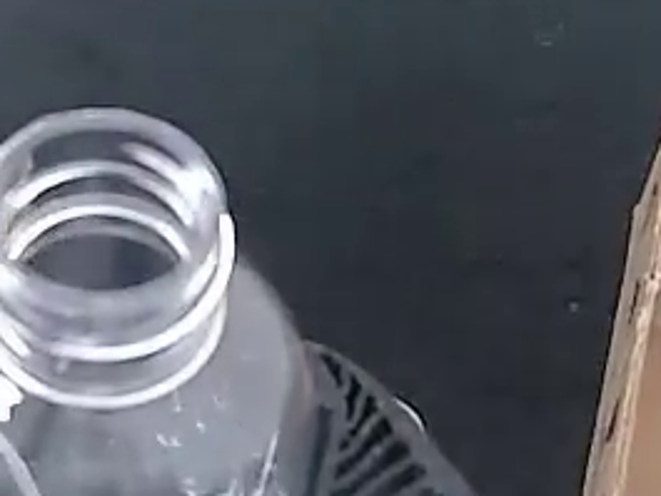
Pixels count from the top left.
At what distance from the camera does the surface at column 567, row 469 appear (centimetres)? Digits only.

25.1

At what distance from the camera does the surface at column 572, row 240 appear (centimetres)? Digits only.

28.5

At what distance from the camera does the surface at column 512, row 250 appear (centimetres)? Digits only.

28.2

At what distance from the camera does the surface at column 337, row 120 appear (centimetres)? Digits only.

30.3

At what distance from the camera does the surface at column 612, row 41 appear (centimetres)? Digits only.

32.2

